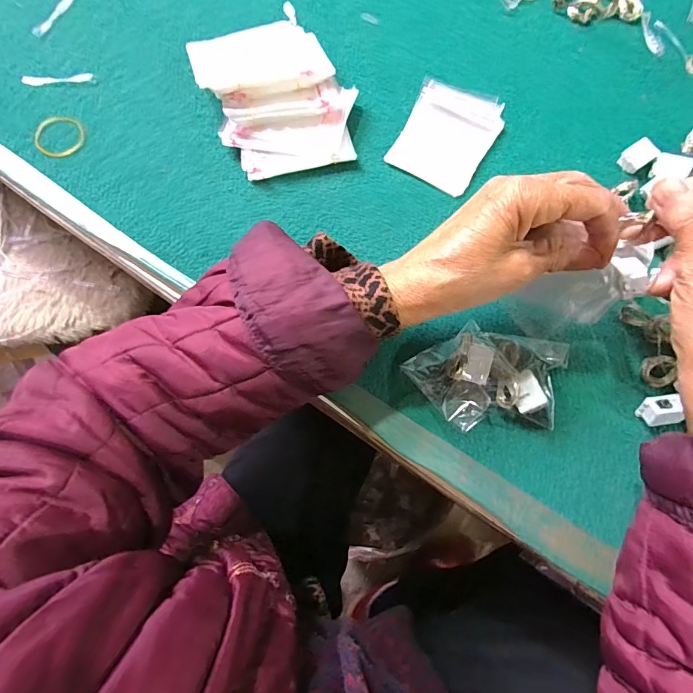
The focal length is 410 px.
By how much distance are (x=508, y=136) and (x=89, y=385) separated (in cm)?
38.4

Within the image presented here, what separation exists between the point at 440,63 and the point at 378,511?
67.7 cm

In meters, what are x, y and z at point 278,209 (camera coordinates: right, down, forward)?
(-0.057, -0.114, 0.342)

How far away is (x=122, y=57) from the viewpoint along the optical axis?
39.6 centimetres

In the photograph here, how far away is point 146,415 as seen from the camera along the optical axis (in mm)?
241

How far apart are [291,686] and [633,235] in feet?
0.996

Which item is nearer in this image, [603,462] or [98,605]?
[98,605]

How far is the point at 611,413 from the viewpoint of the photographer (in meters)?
0.292

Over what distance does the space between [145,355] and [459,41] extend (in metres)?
0.417

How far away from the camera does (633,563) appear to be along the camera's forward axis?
0.229m

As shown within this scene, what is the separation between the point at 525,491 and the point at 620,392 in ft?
0.339

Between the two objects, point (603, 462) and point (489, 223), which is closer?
point (489, 223)

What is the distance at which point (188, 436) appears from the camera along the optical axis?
0.834 ft

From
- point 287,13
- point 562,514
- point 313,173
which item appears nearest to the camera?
point 562,514

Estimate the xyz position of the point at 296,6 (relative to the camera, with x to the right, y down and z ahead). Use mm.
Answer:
(-51, -345, 416)

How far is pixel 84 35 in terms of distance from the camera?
40.6cm

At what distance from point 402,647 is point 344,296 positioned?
336 millimetres

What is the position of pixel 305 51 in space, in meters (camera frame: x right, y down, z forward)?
(-0.037, -0.262, 0.364)

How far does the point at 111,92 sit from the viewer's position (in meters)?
0.381

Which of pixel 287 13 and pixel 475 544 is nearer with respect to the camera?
pixel 287 13

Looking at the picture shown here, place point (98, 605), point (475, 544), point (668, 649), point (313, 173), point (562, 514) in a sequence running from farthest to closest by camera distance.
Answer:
point (475, 544), point (313, 173), point (562, 514), point (668, 649), point (98, 605)

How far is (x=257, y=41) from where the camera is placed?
1.189 ft

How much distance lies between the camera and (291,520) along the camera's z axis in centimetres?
39.3
